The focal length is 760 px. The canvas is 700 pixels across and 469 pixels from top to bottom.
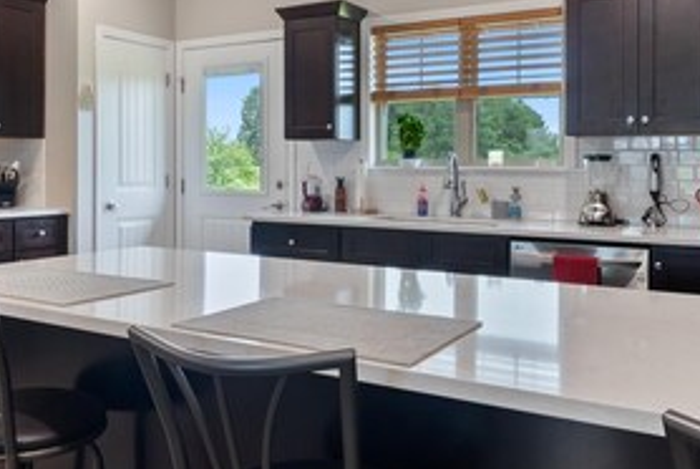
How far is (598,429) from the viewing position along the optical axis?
1426 mm

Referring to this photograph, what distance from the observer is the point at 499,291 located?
2.07m

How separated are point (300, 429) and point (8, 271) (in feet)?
3.67

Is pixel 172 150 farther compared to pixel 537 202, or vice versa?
pixel 172 150

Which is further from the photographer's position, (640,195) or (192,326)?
(640,195)

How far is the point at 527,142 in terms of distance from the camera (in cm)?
466

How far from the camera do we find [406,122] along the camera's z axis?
4.91 meters

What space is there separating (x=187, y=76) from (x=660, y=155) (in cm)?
339

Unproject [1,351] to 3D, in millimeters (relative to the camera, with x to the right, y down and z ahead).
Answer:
(-752, 247, 1630)

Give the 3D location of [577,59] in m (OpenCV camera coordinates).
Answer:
(1.23, -0.96, 4.12)

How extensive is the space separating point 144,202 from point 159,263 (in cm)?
322

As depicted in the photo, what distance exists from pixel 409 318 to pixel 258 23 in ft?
13.6

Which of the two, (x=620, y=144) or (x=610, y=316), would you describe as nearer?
(x=610, y=316)

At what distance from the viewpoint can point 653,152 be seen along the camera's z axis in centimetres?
425

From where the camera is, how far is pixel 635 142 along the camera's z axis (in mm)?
4294

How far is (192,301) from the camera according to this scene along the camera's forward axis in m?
1.91

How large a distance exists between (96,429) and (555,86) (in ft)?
11.5

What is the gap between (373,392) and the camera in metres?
1.64

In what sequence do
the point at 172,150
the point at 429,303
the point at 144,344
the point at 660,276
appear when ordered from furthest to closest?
the point at 172,150 → the point at 660,276 → the point at 429,303 → the point at 144,344

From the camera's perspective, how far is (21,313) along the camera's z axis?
1799mm

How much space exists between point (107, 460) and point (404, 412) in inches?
37.3

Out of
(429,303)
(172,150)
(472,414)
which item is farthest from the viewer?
(172,150)

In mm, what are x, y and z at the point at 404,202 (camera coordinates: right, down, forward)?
(344, -224, 5035)
